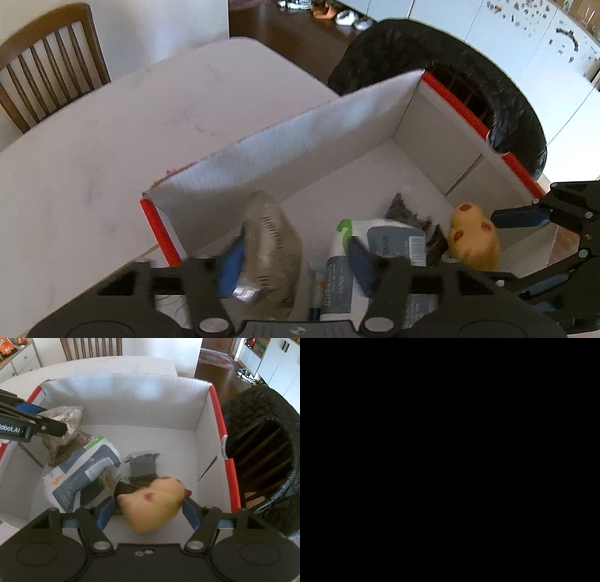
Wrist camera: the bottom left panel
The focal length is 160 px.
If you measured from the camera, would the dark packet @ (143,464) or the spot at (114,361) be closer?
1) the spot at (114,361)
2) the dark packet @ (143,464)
2)
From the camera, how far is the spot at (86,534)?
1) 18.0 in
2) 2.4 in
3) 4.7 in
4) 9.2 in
2)
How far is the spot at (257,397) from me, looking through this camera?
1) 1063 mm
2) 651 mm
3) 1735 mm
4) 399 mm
4)
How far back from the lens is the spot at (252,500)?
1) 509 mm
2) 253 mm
1)
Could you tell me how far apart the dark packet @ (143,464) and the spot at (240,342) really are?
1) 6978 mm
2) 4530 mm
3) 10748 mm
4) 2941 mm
4)
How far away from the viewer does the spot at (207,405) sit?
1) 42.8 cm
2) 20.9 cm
2)
